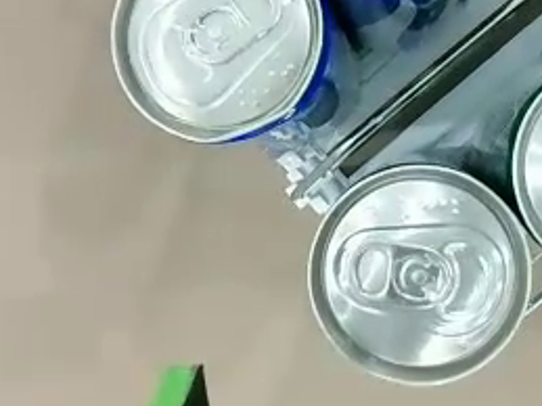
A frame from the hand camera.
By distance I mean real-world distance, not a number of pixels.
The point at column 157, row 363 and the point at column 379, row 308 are 188 millimeters apart.
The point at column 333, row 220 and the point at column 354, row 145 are 138 millimeters apart.
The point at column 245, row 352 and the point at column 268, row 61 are 184 millimeters apart.
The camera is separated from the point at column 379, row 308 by 173 millimeters.
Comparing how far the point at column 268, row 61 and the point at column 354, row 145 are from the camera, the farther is the point at column 354, row 145.
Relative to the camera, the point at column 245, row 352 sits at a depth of 329 millimeters.
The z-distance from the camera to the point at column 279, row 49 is 172 millimeters.
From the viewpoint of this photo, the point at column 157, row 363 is 337 millimeters away.
